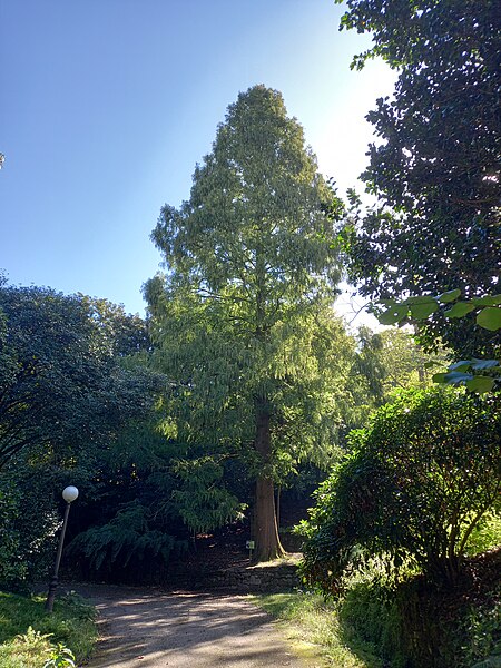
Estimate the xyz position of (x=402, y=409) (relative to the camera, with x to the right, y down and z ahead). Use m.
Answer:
(1.73, 0.86, 4.98)

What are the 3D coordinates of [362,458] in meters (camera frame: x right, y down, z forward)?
(1.26, 1.40, 4.93)

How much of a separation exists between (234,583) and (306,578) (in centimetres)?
804

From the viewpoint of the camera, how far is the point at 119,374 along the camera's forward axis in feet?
32.5

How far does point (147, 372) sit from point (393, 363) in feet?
26.5

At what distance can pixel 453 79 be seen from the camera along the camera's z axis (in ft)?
14.0

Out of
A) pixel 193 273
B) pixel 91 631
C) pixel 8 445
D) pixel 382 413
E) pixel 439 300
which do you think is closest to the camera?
pixel 439 300

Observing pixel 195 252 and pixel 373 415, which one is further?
pixel 195 252

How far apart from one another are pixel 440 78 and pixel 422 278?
6.52 feet

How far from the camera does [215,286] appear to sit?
11633 millimetres

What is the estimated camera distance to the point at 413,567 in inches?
188

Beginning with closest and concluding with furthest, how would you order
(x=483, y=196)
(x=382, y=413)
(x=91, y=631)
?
(x=483, y=196) → (x=382, y=413) → (x=91, y=631)

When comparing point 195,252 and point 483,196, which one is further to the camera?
point 195,252

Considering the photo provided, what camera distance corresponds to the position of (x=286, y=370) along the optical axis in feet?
35.6

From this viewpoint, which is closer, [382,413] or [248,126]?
[382,413]

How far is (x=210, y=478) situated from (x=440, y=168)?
10448 mm

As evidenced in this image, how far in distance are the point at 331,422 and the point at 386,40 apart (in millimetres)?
8536

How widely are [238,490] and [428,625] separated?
13017 mm

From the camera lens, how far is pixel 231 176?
12.4 meters

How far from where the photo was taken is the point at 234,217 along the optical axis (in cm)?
1177

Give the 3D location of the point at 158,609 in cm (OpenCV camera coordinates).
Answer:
(-199, 598, 947)

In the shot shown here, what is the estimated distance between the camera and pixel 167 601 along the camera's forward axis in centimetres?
1068

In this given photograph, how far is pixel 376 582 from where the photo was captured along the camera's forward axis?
15.9ft
